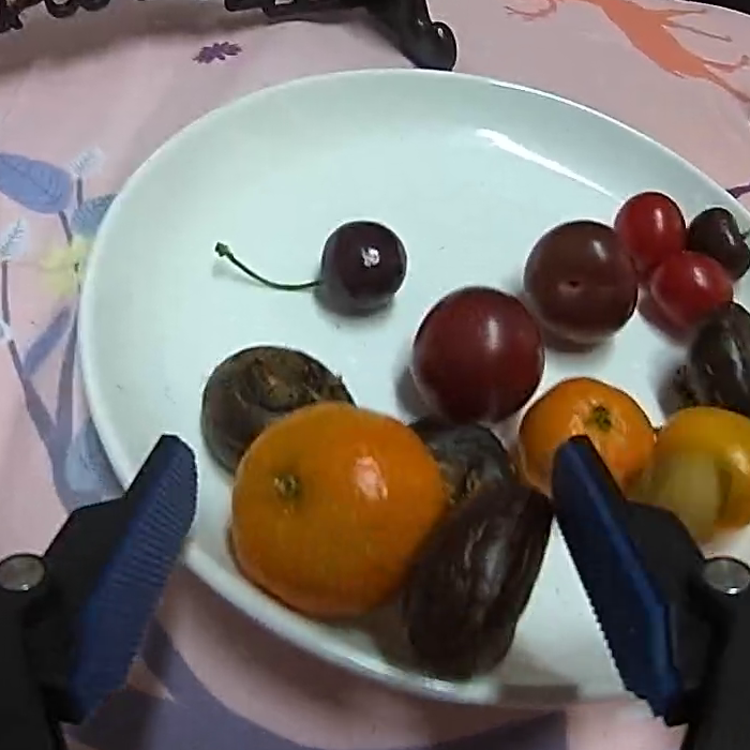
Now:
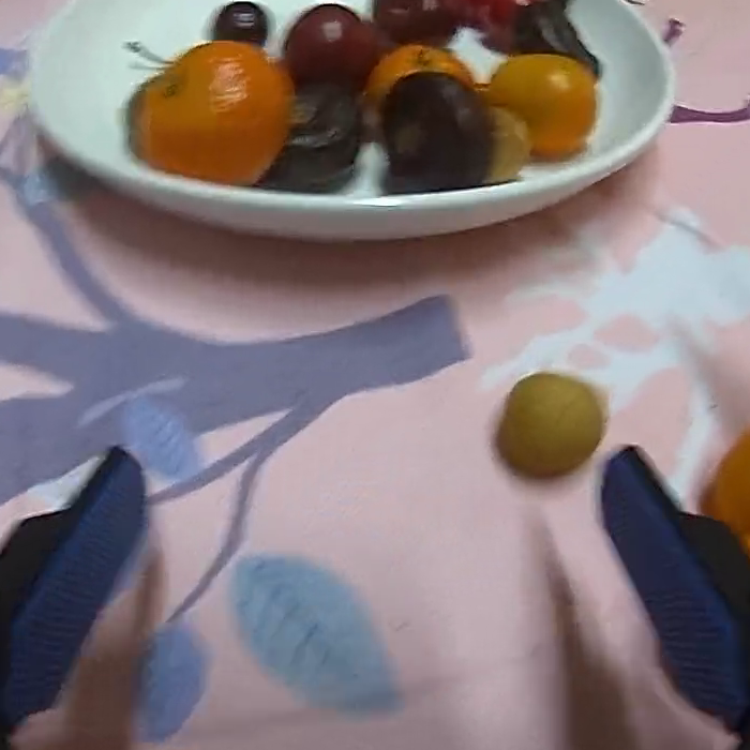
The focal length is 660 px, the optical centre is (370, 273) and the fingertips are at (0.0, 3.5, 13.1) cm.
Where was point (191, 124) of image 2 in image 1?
[314, 556]
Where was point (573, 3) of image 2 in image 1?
[749, 274]
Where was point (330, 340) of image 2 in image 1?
out of view
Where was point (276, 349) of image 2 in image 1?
out of view
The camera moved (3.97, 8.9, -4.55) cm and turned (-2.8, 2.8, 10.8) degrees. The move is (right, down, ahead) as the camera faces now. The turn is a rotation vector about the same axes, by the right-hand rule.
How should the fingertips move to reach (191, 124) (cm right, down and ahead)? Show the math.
Match in image 1: (314, 556)
Lens distortion: large, but it mostly cancels out here
Without the rotation = (314, 556) rotated by (2.8, -2.8, -10.8) degrees = (333, 528)
Shift in y = 528 - 124 = 404 px
Pixels from centre = 528 - 273 = 255 px
Depth = (focal length · move down - pixels from centre · move ahead) / shift = (660 · 8.9 - 255 · (-4.55)) / 404 = (5874 - (-1160.25)) / 404 = 7034.25 / 404 = 17.4 cm
Right of the camera ≈ -4.9 cm
Down from the camera ≈ -4.1 cm
From the fingertips = (right, down, depth) - fingertips = (-4.9, -4.1, 17.4) - (0.0, 3.5, 13.1) = (-4.9, -7.6, 4.3) cm
Between the fingers? no
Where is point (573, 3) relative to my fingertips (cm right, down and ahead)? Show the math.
Match in image 1: (749, 274)
Lens distortion: too large to triangulate
Depth by eye ≈ 29.1 cm
Right of the camera ≈ 9.9 cm
Down from the camera ≈ -13.1 cm
From the fingertips = (right, down, depth) - fingertips = (9.9, -13.1, 29.1) - (0.0, 3.5, 13.1) = (9.9, -16.6, 16.0) cm
Between the fingers? no
